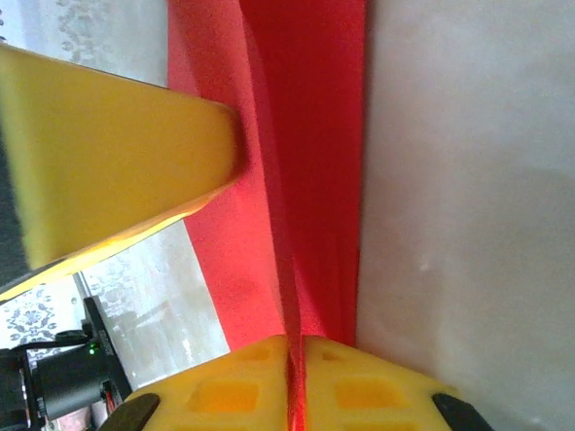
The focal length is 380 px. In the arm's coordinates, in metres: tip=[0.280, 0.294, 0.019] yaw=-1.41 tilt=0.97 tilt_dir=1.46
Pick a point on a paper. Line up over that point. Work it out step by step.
Paper: at (319, 117)
Spot straight below the gripper: (325, 341)
Offset right in the picture ≈ 0.004 m
Offset up in the picture ≈ 0.056 m
Picture right, in the arm's axes = (cos(yaw), sin(yaw)) = (cos(-1.41), sin(-1.41)) = (0.160, -0.987)
Picture up, in the arm's axes = (-sin(yaw), cos(yaw)) = (0.987, 0.160)
Move = offset right * picture right + offset up * picture up = 0.004 * (0.160, -0.987) + 0.056 * (0.987, 0.160) = (0.056, 0.005) m
New position = tip + move = (0.280, 0.294) + (0.056, 0.005) = (0.336, 0.299) m
Length of the move = sqrt(0.056^2 + 0.005^2) = 0.056 m
Lined up before the move (within 0.02 m)? 0.056 >= 0.02, so no
